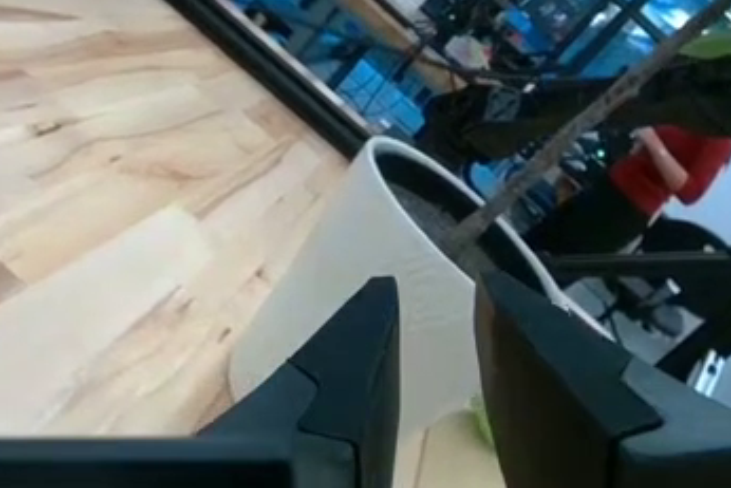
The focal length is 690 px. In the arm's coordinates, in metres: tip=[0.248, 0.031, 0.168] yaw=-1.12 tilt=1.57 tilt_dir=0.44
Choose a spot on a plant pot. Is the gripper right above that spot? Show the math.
Plant pot: at (368, 241)
Where the gripper would land: below the image
Offset right in the image ≈ 0.035 m
Offset up in the image ≈ 0.169 m
Image right, in the arm's axes = (cos(yaw), sin(yaw)) = (cos(-1.12), sin(-1.12)) = (0.436, -0.900)
Image up, in the arm's axes = (-sin(yaw), cos(yaw)) = (0.900, 0.436)
Move = offset right × image right + offset up × image up = 0.035 × (0.436, -0.900) + 0.169 × (0.900, 0.436) = (0.167, 0.042) m
Target = tip + move = (0.248, 0.031) + (0.167, 0.042) = (0.415, 0.073) m
Distance to move = √(0.167² + 0.042²) = 0.172 m
Lined up (within 0.02 m)? 0.172 ≥ 0.02, so no
